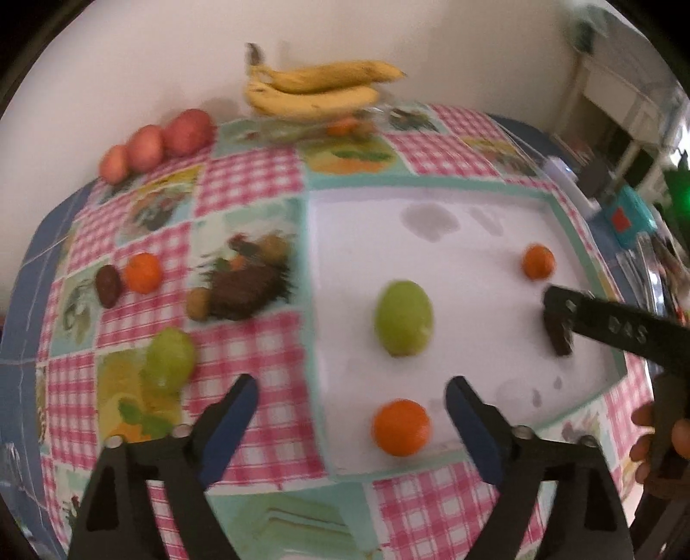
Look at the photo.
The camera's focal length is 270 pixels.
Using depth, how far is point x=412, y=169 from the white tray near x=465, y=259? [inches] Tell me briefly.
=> Just about 4.9in.
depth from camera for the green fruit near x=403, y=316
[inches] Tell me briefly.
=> The camera is 6.1in from the green fruit near x=403, y=316.
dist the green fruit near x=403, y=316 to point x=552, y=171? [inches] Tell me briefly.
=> Roughly 15.6in in a straight line.
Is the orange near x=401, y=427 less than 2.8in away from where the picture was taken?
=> no
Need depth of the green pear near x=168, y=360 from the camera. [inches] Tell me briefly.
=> I'd estimate 5.7in.
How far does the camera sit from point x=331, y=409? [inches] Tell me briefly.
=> Approximately 6.5in.
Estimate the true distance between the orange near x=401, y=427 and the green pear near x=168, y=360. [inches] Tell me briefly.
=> Straight line: 6.1in.
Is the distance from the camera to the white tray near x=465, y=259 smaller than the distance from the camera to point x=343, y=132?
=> yes
